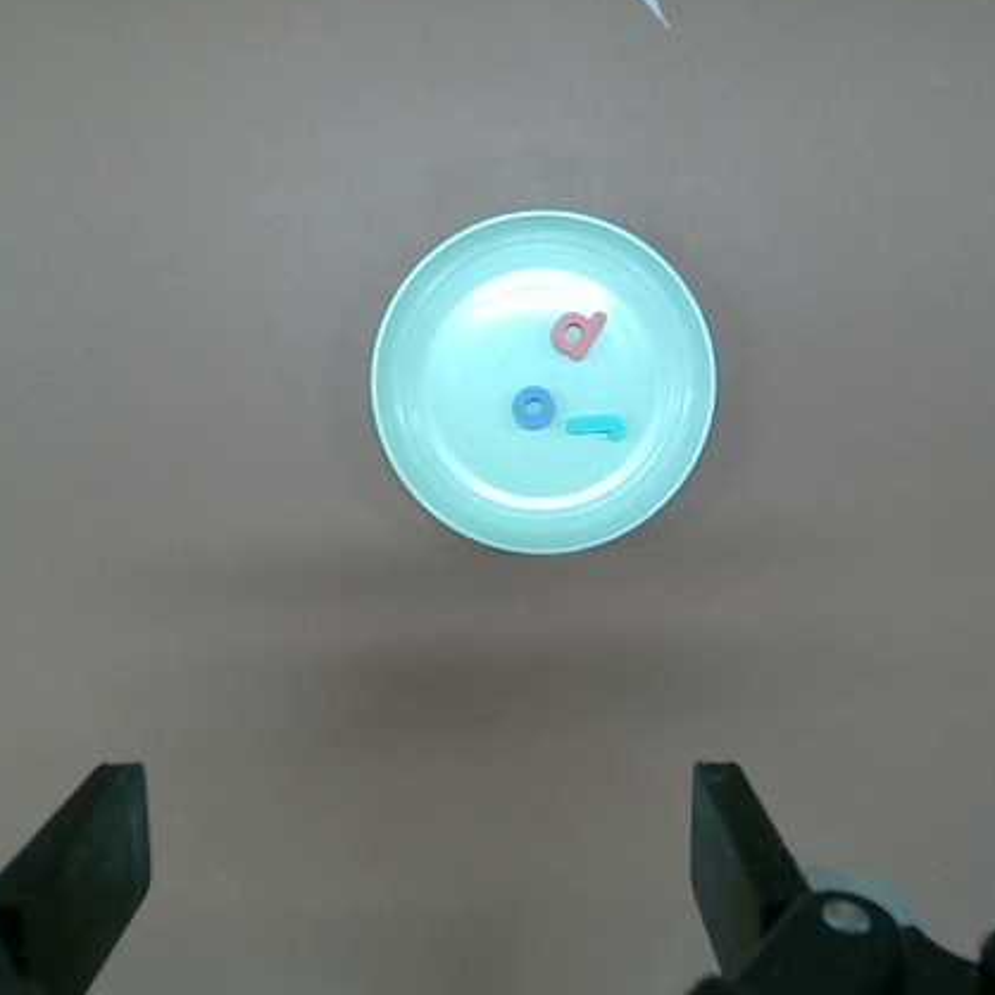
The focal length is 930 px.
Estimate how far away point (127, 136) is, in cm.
54.7
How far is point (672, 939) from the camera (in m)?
0.587
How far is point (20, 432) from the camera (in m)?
0.565
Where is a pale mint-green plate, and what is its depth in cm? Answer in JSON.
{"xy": [539, 448], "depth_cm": 55.4}
